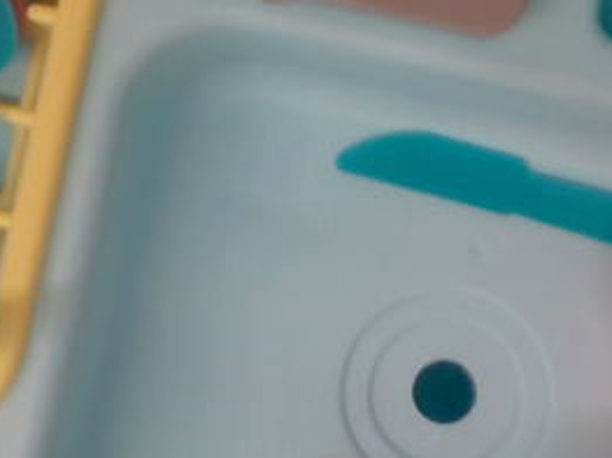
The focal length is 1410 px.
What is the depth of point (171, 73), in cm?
36.7
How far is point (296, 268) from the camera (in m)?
0.41
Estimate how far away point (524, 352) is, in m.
0.40
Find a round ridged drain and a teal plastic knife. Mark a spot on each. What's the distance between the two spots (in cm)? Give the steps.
Round ridged drain: pixel (445, 373), depth ≈ 40.4 cm
Teal plastic knife: pixel (454, 170), depth ≈ 40.2 cm
Offset in the image plane ≈ 5.8 cm
Depth offset = 40.4 - 40.2 = 0.2 cm
Straight-line distance = √(offset in the image plane² + depth offset²) = √(5.8² + 0.2²) = 5.8 cm
